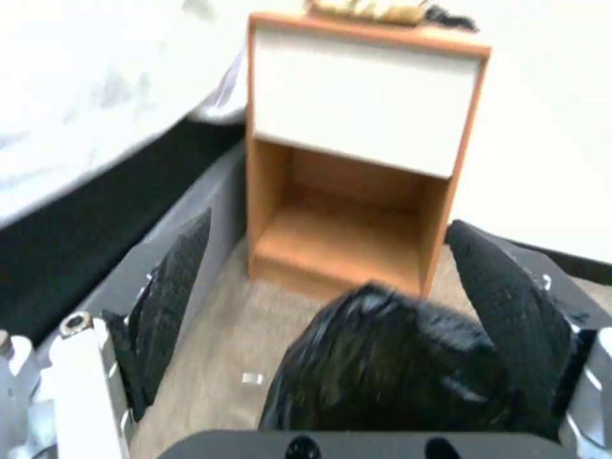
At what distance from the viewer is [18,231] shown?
1.005 feet

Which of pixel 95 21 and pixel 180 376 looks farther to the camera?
pixel 180 376

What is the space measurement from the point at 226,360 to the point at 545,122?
84.0cm

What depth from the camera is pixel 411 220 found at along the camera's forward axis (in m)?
0.85

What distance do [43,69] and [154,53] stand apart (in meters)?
0.10

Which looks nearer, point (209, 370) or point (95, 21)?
point (95, 21)

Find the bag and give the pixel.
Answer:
(383, 363)

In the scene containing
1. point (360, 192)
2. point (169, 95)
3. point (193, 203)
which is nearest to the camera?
point (169, 95)

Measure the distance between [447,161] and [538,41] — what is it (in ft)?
1.30

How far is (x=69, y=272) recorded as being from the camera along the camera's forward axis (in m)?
0.37

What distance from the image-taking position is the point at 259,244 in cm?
72.6

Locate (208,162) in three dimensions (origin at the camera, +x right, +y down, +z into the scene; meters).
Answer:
(-0.213, -0.109, 0.677)

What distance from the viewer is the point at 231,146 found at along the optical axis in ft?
2.54

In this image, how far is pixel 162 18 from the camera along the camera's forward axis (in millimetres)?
311

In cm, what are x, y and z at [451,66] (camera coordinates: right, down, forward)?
(21.8, -18.3, 46.3)

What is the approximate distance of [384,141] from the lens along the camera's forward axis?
0.54 m

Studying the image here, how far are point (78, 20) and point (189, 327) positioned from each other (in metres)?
0.47

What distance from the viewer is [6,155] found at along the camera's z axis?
226 millimetres
